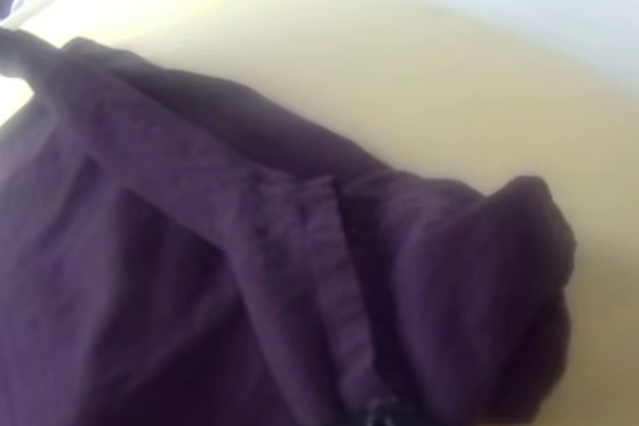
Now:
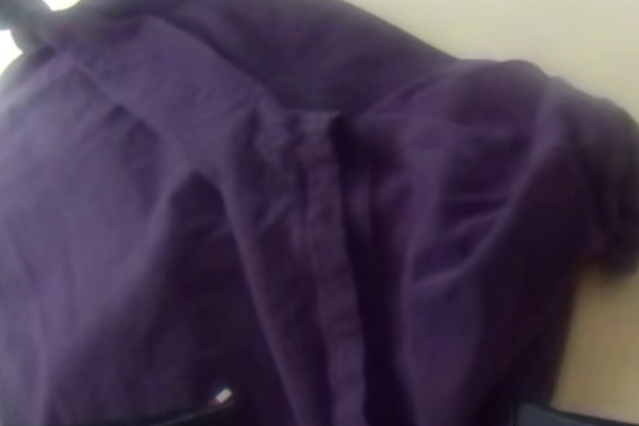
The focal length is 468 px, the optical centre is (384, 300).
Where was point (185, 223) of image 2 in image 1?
[107, 373]
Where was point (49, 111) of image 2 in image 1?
out of view
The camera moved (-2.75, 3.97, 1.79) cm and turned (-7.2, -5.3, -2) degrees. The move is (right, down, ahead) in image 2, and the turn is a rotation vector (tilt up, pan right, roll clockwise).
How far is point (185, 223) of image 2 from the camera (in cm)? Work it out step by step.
Same point in image 1: (107, 373)
Lens distortion: too large to triangulate
Depth by eye: about 19.0 cm
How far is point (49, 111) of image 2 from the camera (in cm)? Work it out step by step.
Same point in image 1: out of view, so can't triangulate
Depth by eye: about 26.7 cm
